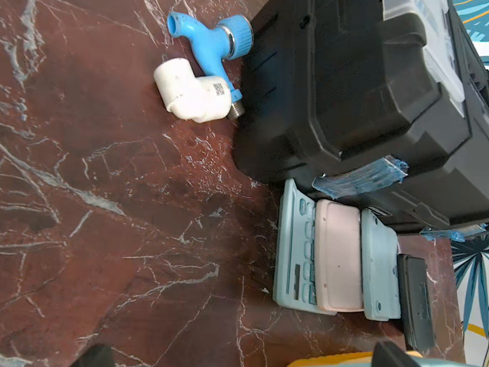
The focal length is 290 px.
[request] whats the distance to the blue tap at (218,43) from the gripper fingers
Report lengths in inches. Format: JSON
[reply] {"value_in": 10.6}
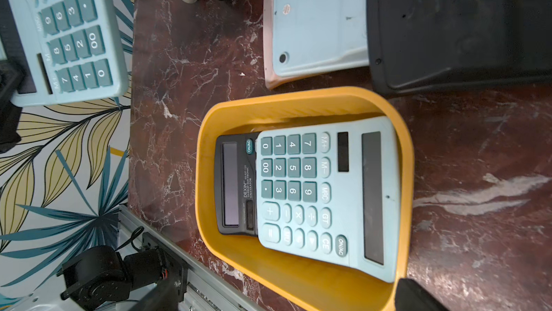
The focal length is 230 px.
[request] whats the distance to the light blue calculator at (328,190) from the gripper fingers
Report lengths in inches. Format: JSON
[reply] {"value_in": 5.0}
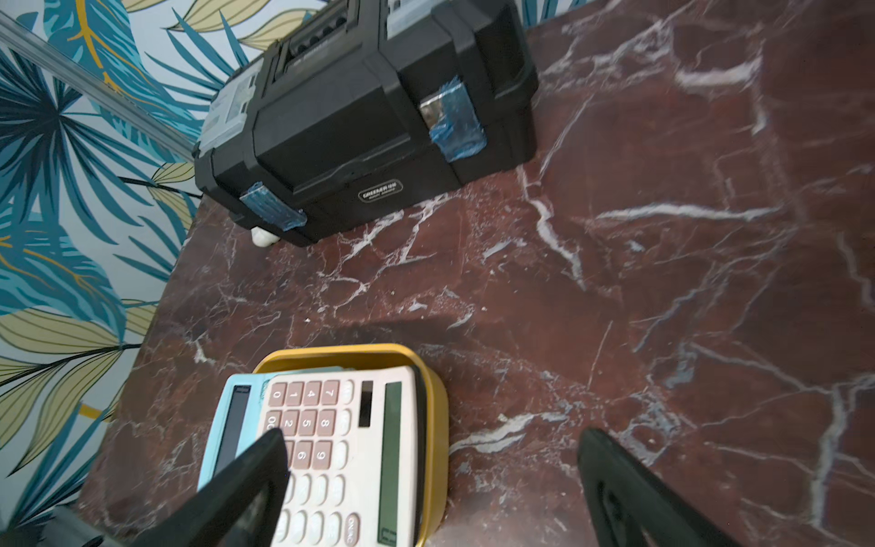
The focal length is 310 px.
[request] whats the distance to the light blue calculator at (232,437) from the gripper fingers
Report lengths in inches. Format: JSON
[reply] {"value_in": 12.2}
